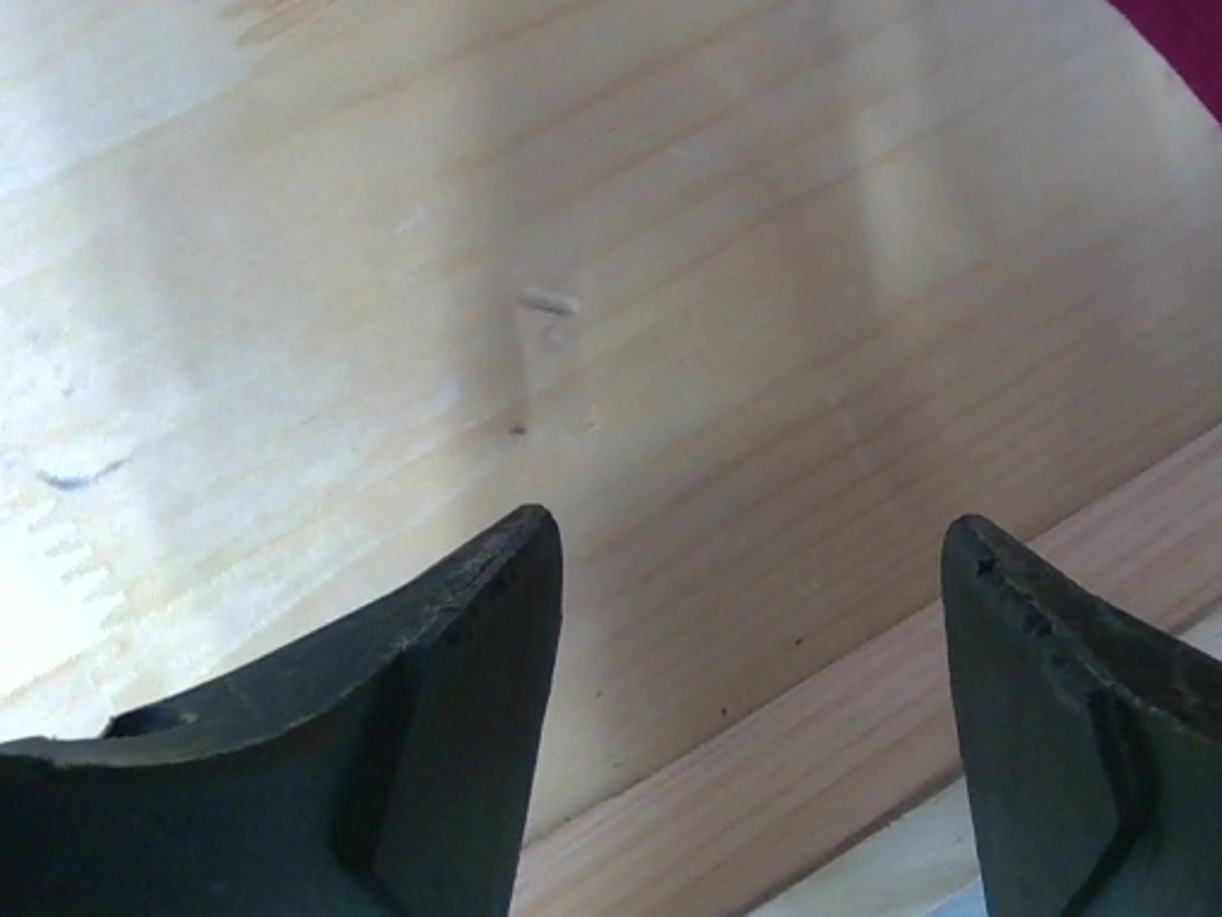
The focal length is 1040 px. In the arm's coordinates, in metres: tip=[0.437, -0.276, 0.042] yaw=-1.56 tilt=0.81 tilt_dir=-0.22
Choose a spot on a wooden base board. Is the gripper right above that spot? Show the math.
Wooden base board: pixel (470, 200)
Going straight down, the gripper lands at: (715, 516)
Gap right in the picture ≈ -0.038 m
Gap up in the picture ≈ 0.049 m
Picture right, in the arm's axes = (cos(yaw), sin(yaw)) = (cos(-1.56), sin(-1.56)) = (0.011, -1.000)
Picture up, in the arm's axes = (-sin(yaw), cos(yaw)) = (1.000, 0.011)
Move = gap right × picture right + gap up × picture up = -0.038 × (0.011, -1.000) + 0.049 × (1.000, 0.011) = (0.049, 0.039) m
New position = tip + move = (0.437, -0.276) + (0.049, 0.039) = (0.486, -0.237) m
Length of the move = √(0.049² + 0.039²) = 0.063 m
Lined up (within 0.02 m)? 0.063 ≥ 0.02, so no
